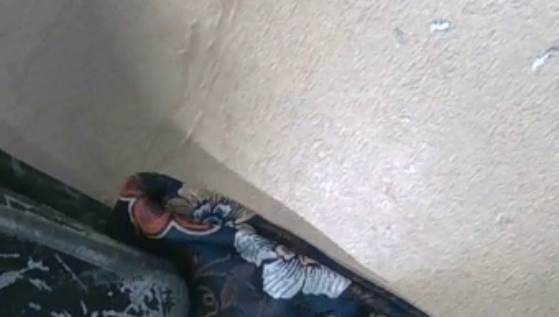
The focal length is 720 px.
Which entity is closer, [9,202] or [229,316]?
[9,202]

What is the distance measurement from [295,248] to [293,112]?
1.13 inches

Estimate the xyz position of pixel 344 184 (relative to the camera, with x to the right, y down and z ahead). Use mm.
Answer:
(14, 6, 150)

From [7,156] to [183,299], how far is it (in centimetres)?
4.6

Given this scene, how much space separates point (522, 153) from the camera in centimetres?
13.1

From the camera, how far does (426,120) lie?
139mm

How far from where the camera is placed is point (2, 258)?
135 millimetres

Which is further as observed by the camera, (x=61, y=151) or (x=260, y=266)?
(x=61, y=151)

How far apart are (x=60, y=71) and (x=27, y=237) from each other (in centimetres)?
6.1

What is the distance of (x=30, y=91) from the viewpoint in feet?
0.62

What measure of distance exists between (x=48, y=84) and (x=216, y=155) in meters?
0.05

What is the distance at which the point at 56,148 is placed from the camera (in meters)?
0.19

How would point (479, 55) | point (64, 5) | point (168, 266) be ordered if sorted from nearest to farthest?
point (479, 55)
point (168, 266)
point (64, 5)

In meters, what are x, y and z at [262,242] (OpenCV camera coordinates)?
(-0.003, 0.018, 0.153)

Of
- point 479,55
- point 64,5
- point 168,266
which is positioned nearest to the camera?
point 479,55

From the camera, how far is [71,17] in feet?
0.59

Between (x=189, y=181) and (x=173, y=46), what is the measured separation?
30 millimetres

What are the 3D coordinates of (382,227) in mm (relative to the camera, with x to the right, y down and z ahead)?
(21, 14, 146)

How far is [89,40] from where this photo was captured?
0.18 meters

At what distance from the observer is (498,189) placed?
5.26 inches

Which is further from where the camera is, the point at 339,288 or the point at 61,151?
the point at 61,151

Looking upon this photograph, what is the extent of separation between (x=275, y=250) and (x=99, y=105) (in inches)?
2.29

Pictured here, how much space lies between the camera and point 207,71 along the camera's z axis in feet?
0.53
